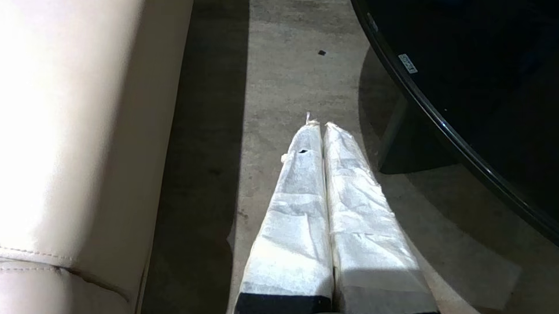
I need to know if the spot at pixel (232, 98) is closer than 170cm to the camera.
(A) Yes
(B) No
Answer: A
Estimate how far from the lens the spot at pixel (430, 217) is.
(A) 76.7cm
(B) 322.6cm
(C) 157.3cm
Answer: A
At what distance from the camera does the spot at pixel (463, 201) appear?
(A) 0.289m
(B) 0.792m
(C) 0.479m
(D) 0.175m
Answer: B
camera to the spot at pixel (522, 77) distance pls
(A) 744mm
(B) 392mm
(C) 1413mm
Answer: B
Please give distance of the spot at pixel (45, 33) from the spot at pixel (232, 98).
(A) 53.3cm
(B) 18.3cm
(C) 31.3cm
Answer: A
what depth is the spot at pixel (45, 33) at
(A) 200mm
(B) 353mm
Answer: B
